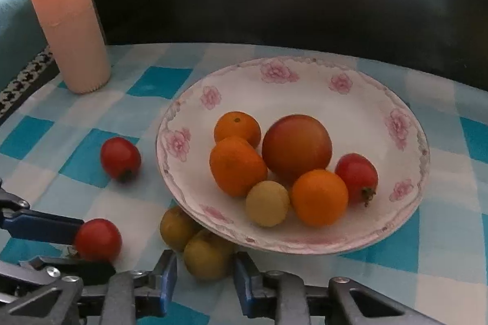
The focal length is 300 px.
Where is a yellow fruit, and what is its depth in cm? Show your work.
Position in the image: (266, 201)
Opposite edges: (259, 225), (274, 181)
Apparent size = √((274 - 259)² + (225 - 181)²) = 46 px
Real size ≈ 2.5 cm
Distance from the camera = focal length · real size / apparent size = 300 · 2.5 / 46 = 16.3 cm
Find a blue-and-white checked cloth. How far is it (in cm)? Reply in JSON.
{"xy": [457, 262], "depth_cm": 13.8}
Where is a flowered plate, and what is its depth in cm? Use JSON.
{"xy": [364, 117], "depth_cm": 21.0}
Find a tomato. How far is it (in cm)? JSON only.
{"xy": [355, 168], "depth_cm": 16.0}
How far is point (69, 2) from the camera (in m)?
0.233
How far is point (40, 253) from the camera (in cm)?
19.4
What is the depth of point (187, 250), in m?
0.160
